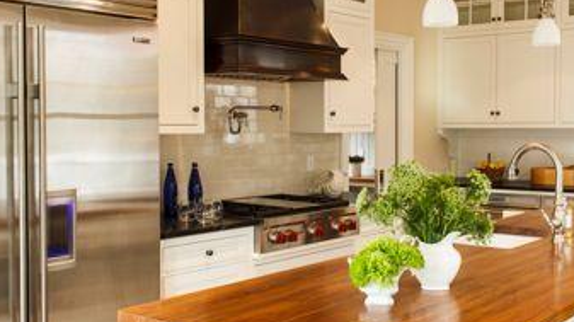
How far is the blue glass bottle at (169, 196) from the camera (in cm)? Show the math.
Edges: (170, 162), (170, 223)
Physical span ≈ 32.1 cm
Span in the image = 223 - 162 = 61 px
Focal length ≈ 840 px
Depth = focal length × physical span / span in the image = 840 × 32.1 / 61 = 442.0 cm
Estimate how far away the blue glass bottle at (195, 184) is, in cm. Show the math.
Edges: (194, 161), (196, 206)
Physical span ≈ 24.8 cm
Span in the image = √((196 - 194)² + (206 - 161)²) = 45 px
Depth = focal length × physical span / span in the image = 840 × 24.8 / 45 = 462.9 cm
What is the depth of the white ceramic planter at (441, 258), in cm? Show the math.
Edges: (447, 235), (447, 290)
Physical span ≈ 16.3 cm
Span in the image = 290 - 235 = 55 px
Depth = focal length × physical span / span in the image = 840 × 16.3 / 55 = 248.9 cm
